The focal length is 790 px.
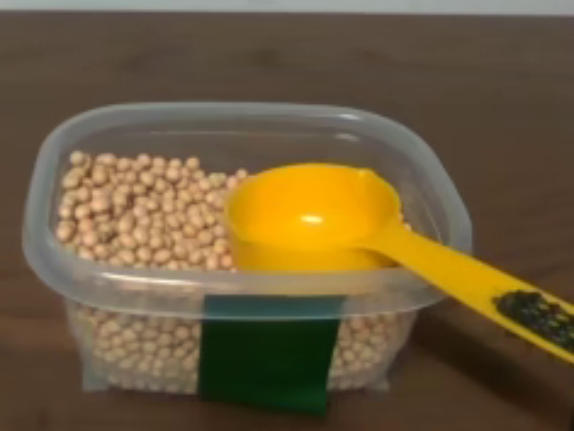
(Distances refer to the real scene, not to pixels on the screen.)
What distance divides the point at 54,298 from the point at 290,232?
11.5 centimetres

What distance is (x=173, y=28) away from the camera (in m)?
0.575

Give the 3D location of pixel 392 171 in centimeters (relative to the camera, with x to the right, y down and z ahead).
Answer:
(4.2, -1.9, 33.8)

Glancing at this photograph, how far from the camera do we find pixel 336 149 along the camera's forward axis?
348 mm

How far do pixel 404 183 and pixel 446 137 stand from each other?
16.3 cm

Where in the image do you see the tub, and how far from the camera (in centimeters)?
[147, 288], 25.2 centimeters

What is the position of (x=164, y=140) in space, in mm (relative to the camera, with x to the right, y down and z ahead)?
(-54, -33, 337)

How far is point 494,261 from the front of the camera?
396 mm

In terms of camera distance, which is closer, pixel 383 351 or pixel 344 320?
pixel 344 320

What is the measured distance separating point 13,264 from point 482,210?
239mm

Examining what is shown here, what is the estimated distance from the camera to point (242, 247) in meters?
0.290

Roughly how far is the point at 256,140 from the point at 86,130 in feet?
0.243

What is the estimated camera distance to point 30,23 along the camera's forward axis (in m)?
0.561

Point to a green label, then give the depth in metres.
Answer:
[266,359], 0.286 metres

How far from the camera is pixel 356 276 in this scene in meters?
0.266

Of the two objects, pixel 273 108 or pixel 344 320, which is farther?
pixel 273 108

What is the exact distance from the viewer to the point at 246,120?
1.122ft

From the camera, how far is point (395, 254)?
269 mm

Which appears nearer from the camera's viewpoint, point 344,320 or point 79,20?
point 344,320
